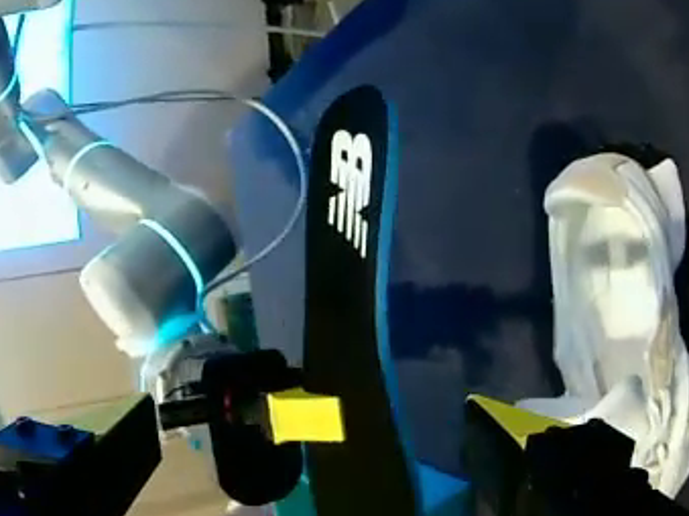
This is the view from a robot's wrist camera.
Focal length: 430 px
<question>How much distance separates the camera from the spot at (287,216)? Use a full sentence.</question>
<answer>The z-distance from the camera to the spot at (287,216) is 796 mm.</answer>
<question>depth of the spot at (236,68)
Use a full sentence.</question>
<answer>Judging by eye, the spot at (236,68) is 2151 mm from the camera.</answer>
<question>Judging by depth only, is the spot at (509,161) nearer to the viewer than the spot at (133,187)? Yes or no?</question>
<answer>yes</answer>
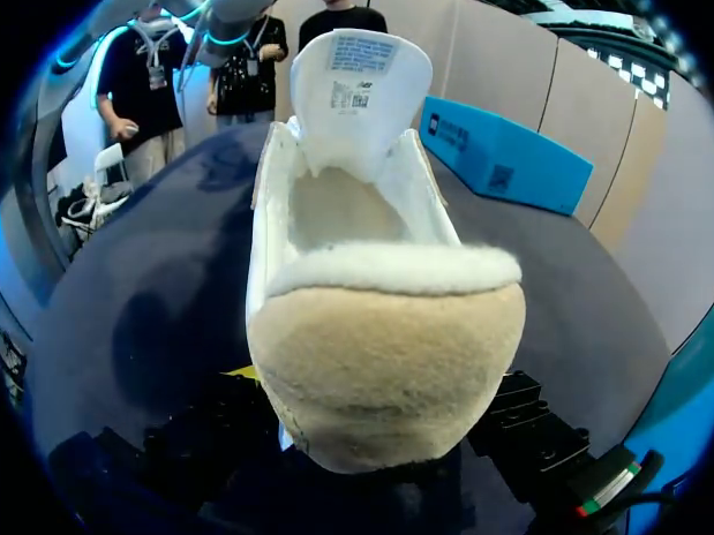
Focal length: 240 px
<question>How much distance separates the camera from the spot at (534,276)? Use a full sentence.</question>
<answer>The z-distance from the camera to the spot at (534,276) is 218 mm.</answer>
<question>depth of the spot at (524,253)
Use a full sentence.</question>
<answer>Judging by eye, the spot at (524,253) is 248 mm from the camera.</answer>
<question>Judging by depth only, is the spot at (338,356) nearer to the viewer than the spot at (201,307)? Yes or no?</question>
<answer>yes</answer>
